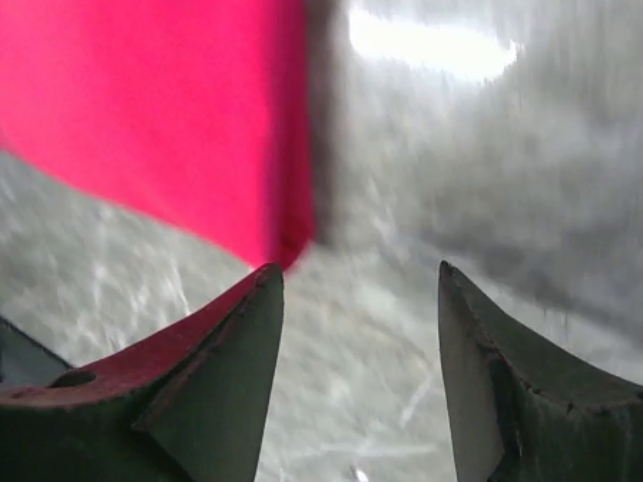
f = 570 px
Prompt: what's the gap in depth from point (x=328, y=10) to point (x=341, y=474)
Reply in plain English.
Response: Subtracting the depth of point (x=328, y=10) from that of point (x=341, y=474) gives 4.5 in.

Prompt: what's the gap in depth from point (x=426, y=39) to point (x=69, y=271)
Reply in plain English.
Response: Subtracting the depth of point (x=426, y=39) from that of point (x=69, y=271) gives 7.7 in.

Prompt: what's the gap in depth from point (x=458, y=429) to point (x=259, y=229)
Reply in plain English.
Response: Subtracting the depth of point (x=458, y=429) from that of point (x=259, y=229) gives 2.3 in.

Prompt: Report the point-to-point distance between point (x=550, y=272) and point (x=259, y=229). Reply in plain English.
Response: In the real scene, point (x=550, y=272) and point (x=259, y=229) are separated by 3.2 in, point to point.

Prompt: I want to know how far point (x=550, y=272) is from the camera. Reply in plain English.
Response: As far as I can tell, point (x=550, y=272) is 5.5 in from the camera.

